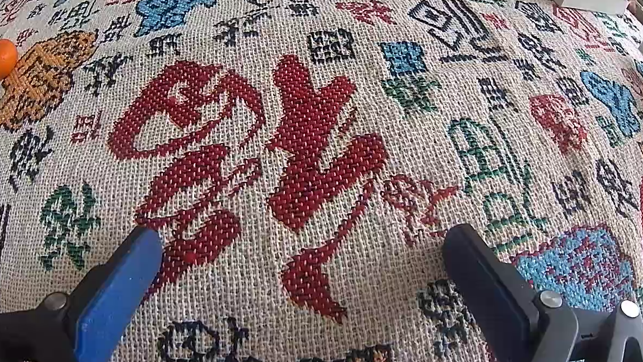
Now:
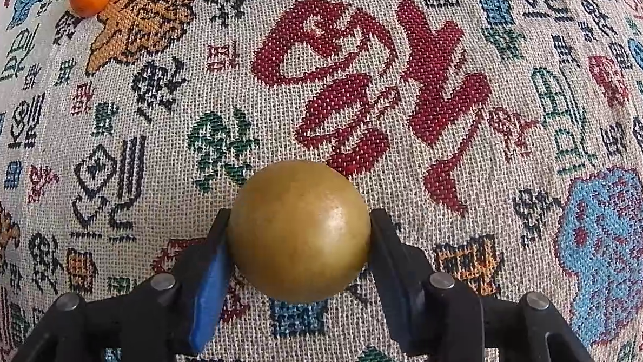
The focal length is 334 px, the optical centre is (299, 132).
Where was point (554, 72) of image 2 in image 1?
[481, 122]
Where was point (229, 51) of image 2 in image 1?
[93, 122]
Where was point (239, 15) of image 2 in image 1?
[110, 83]
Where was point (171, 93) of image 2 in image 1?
[37, 164]
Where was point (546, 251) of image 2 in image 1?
[475, 358]
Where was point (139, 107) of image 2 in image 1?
[11, 175]
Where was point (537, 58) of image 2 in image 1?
[457, 108]
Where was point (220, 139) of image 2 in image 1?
[67, 215]
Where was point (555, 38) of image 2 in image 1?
[483, 81]
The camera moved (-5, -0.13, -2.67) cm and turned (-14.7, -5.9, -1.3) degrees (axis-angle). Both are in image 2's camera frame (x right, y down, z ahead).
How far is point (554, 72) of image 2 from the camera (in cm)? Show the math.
Match in image 1: (481, 122)
Lens distortion: too large to triangulate
Depth by eye: about 15.1 cm
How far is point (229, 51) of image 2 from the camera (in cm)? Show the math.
Match in image 1: (93, 122)
Lens distortion: too large to triangulate
Depth by eye: about 17.5 cm
